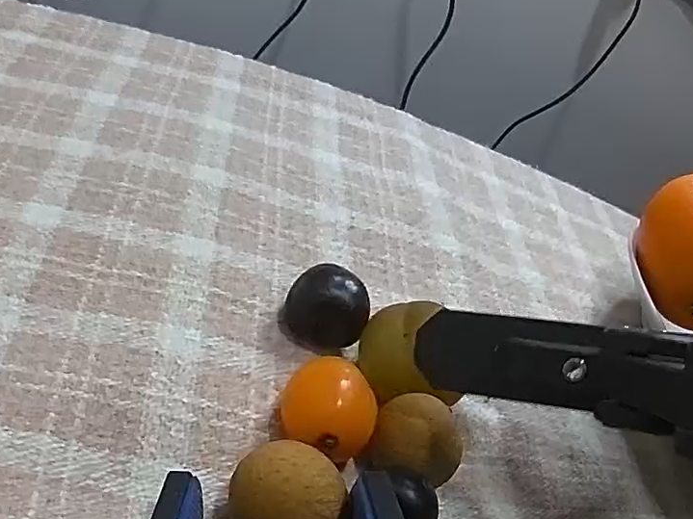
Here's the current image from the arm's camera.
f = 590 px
Seen from the camera, which is farther off, the small dark fruit seen at [329, 302] or the olive-yellow fruit seen at [286, 498]? Format: JSON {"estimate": "small dark fruit"}
the small dark fruit seen at [329, 302] how wide
Answer in centimeters. Format: JSON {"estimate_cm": 2.4}
